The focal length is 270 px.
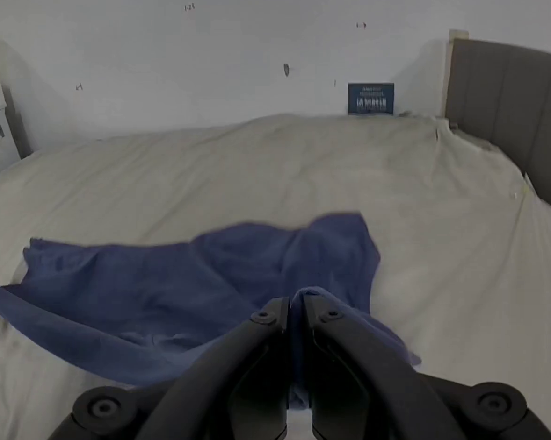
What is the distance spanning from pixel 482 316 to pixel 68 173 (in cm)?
110.2

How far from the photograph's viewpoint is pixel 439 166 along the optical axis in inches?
19.31

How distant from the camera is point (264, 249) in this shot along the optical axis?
35.8 centimetres

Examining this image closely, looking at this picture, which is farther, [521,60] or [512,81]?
[512,81]

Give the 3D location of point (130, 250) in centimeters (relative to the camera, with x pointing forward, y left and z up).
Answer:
(38.6, 23.0, -5.3)

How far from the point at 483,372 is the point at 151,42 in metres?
1.25

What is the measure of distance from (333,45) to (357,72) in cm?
13.0

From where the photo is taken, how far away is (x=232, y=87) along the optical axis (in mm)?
898

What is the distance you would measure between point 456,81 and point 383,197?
579 mm

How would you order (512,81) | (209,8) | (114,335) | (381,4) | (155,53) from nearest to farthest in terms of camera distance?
(114,335)
(512,81)
(381,4)
(209,8)
(155,53)

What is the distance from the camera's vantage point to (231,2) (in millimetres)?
699

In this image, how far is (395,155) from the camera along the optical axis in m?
0.56

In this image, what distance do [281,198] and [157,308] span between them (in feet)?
0.94

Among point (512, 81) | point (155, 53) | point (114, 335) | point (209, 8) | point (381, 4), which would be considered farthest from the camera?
point (155, 53)

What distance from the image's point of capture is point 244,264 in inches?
13.21

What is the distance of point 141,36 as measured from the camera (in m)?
0.78

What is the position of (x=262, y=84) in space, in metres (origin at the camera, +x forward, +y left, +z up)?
(0.881, 0.055, 0.492)

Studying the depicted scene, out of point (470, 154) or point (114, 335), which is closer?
point (114, 335)

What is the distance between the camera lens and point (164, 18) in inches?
29.21

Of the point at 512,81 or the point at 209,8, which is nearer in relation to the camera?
the point at 512,81

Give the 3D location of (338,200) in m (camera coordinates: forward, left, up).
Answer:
(0.460, -0.112, 0.034)

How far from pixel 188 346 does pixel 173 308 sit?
0.06m

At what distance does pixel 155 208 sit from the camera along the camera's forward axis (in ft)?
1.66
